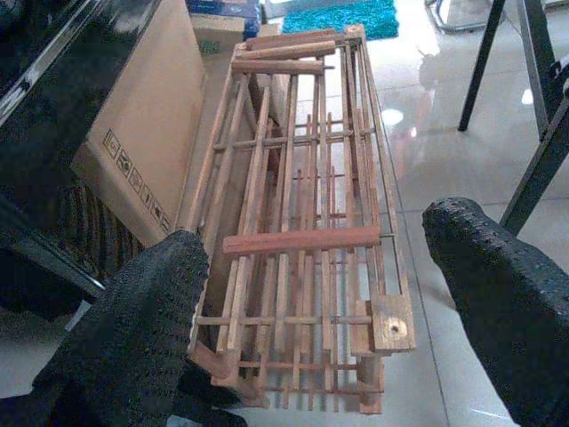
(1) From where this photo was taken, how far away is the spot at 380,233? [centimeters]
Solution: 37.2 centimeters
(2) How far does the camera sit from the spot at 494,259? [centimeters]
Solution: 7.0 centimeters
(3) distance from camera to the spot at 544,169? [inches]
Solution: 16.6 inches
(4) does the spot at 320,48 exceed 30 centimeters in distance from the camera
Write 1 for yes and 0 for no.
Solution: 1
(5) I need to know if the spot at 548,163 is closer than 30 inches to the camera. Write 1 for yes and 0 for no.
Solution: 1
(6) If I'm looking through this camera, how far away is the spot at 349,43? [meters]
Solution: 0.619 meters
